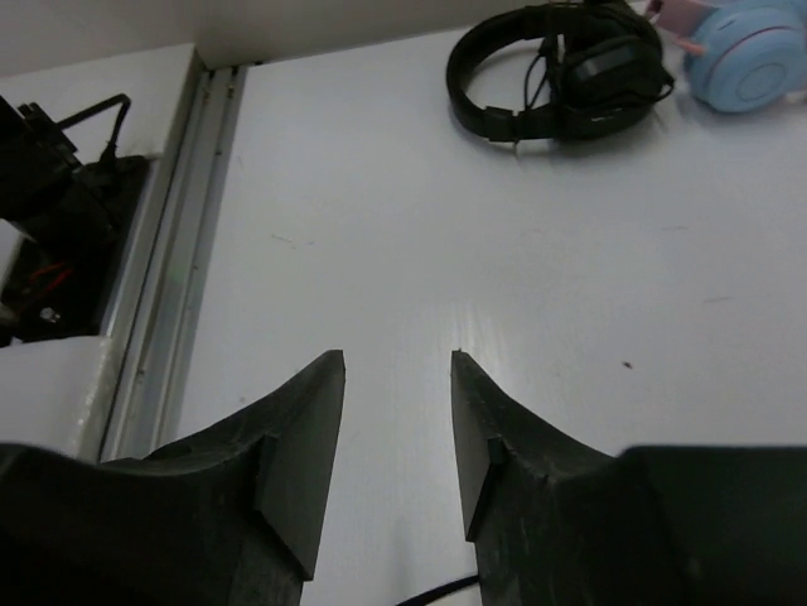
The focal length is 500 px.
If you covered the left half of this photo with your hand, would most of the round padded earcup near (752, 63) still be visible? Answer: yes
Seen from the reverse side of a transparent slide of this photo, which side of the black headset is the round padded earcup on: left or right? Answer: left
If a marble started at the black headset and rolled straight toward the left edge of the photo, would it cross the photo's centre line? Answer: yes
